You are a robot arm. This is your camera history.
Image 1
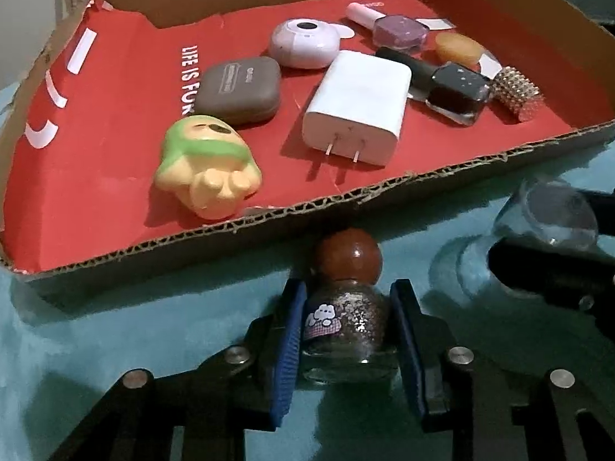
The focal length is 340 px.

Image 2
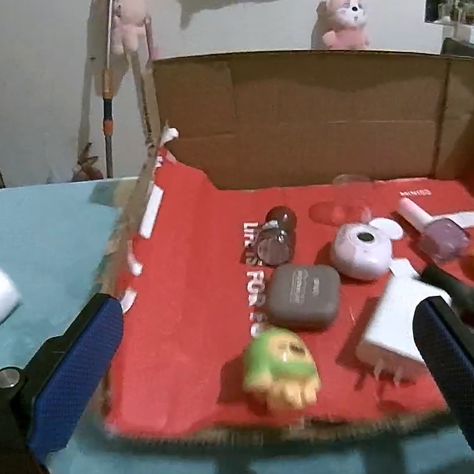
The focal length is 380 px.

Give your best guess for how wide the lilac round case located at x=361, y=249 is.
It measures about 4.5 centimetres.
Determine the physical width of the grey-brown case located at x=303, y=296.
That'd be about 4.8 centimetres.
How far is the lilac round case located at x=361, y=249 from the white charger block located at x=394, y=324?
Roughly 6.8 centimetres.
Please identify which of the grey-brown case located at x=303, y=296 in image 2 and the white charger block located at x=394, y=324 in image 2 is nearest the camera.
Pretty sure it's the white charger block.
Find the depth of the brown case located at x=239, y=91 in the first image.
16.8 centimetres.
